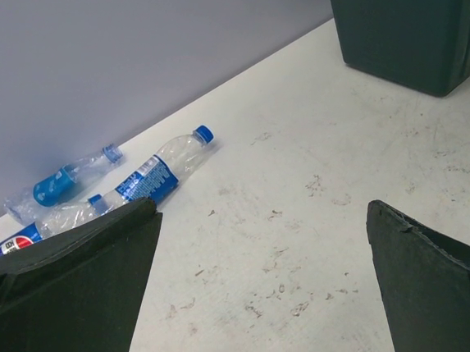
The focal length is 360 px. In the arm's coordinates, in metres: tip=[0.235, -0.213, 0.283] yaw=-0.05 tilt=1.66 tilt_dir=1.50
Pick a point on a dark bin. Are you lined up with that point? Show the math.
Dark bin: pixel (419, 21)
Going straight down, the gripper lands: below the picture
Offset right in the picture ≈ 0.173 m
Offset up in the picture ≈ 0.382 m
Picture right, in the arm's axes = (cos(yaw), sin(yaw)) = (cos(-0.05), sin(-0.05)) = (0.999, -0.050)
Picture up, in the arm's axes = (-sin(yaw), cos(yaw)) = (0.050, 0.999)
Move = offset right × picture right + offset up × picture up = 0.173 × (0.999, -0.050) + 0.382 × (0.050, 0.999) = (0.192, 0.373) m
Goal = tip + move = (0.235, -0.213) + (0.192, 0.373) = (0.427, 0.160) m
Distance to move = √(0.192² + 0.373²) = 0.420 m
Lined up (within 0.02 m)? 0.420 ≥ 0.02, so no
